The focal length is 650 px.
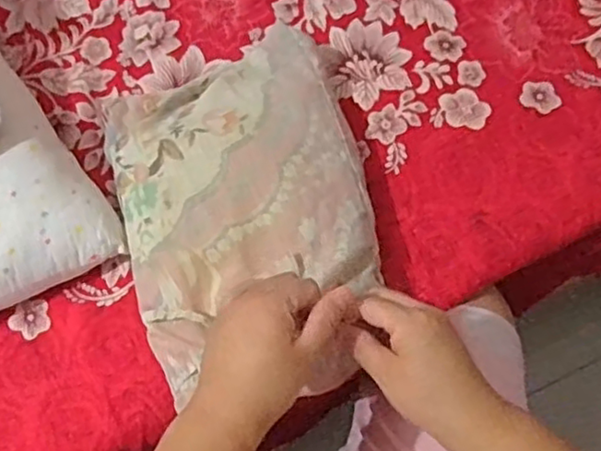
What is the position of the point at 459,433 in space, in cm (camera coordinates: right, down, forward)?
(10.2, 13.5, 42.7)

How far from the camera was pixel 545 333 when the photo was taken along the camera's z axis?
1212 millimetres

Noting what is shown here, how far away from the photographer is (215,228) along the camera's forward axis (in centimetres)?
58.3

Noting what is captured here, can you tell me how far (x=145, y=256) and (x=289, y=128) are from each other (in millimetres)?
186

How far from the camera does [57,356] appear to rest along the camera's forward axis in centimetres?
60.7

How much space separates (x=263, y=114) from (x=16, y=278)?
0.28m

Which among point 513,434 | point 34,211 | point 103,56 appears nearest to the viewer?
point 513,434

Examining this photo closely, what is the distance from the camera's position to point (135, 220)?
2.024 feet

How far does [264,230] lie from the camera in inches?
22.81

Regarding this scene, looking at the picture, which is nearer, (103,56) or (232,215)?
(232,215)

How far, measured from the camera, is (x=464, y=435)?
0.43 m

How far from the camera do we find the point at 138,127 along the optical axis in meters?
0.65

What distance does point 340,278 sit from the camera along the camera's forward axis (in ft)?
1.84

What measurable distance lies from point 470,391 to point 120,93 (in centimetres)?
49.9

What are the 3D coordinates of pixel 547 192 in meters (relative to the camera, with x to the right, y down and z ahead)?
(0.255, -0.034, 0.695)

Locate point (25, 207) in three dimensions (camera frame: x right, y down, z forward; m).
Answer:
(-0.252, -0.016, 0.580)

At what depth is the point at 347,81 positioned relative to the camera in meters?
0.74

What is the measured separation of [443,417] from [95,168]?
434 mm

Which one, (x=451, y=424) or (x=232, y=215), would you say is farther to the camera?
(x=232, y=215)

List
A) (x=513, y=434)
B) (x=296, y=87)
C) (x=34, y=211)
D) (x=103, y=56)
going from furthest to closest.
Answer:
(x=103, y=56) > (x=296, y=87) > (x=34, y=211) > (x=513, y=434)

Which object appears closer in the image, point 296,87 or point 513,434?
point 513,434

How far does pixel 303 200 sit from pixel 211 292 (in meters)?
0.12

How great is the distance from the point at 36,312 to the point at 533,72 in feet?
1.94
